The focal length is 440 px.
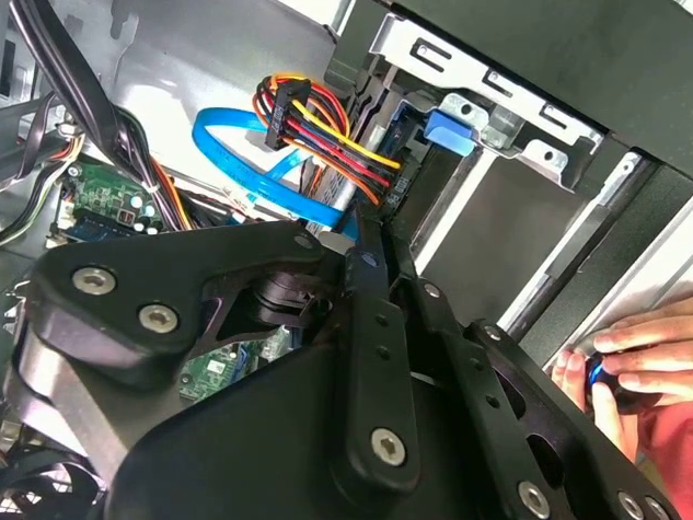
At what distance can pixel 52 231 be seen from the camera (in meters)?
0.282

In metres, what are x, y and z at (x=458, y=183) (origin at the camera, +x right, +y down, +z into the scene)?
(0.042, -0.029, 0.162)

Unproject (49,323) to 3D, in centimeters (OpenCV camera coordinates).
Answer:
(-4.4, 1.0, 6.4)

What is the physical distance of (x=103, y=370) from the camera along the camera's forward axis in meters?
0.066

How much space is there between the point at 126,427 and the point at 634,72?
0.156 metres

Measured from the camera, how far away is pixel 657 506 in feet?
0.264

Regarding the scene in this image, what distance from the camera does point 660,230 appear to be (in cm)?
15.3

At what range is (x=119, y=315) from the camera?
0.066m

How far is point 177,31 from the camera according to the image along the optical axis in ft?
0.869

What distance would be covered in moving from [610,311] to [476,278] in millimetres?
231

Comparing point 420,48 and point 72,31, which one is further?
point 72,31

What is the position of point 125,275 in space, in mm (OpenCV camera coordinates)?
(-38, 3, 73)

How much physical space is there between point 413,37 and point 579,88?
0.172 ft

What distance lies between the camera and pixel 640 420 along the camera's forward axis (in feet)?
2.041

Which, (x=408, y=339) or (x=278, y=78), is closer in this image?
(x=408, y=339)

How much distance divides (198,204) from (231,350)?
150mm

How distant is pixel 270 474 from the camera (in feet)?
0.194

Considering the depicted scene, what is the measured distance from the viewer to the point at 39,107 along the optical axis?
0.657 feet

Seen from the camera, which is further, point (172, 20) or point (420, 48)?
point (172, 20)

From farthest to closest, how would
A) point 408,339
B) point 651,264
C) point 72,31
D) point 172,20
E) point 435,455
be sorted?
point 651,264 > point 172,20 > point 72,31 > point 408,339 > point 435,455

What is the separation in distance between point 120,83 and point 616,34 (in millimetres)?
275

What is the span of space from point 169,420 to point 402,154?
0.392ft

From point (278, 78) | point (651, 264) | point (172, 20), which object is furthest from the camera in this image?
point (651, 264)
